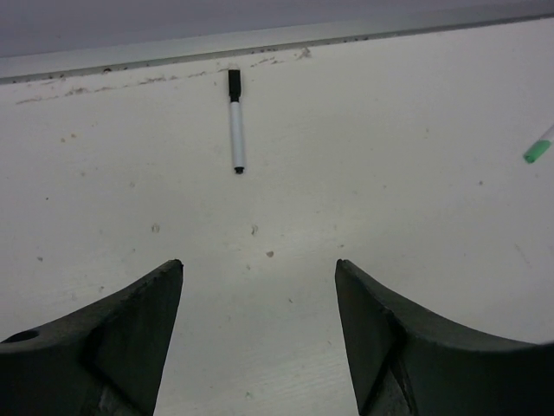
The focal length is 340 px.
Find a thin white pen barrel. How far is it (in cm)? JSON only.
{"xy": [239, 159], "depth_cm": 32.3}
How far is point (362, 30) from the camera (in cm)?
38.1
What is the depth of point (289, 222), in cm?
32.8
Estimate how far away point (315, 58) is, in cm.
36.2
